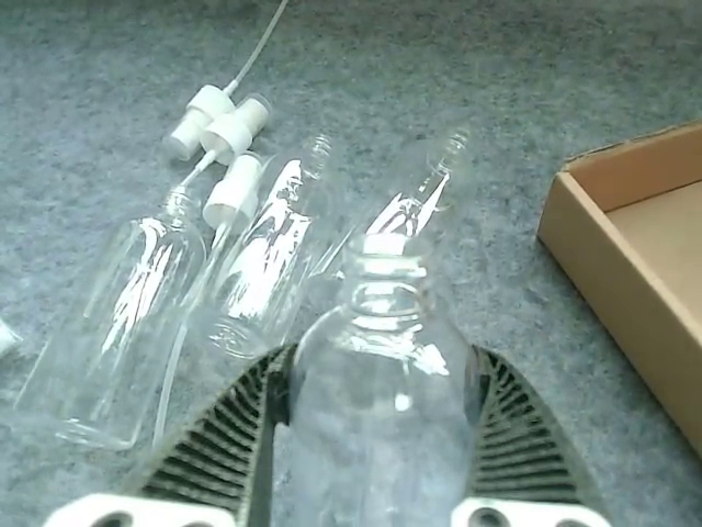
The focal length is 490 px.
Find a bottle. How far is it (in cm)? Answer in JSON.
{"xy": [93, 379], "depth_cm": 20.5}
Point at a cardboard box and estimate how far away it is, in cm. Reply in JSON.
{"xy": [593, 219], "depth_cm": 18.6}
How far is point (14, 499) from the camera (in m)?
0.179
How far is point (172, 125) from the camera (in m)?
0.292
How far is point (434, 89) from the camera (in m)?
0.299
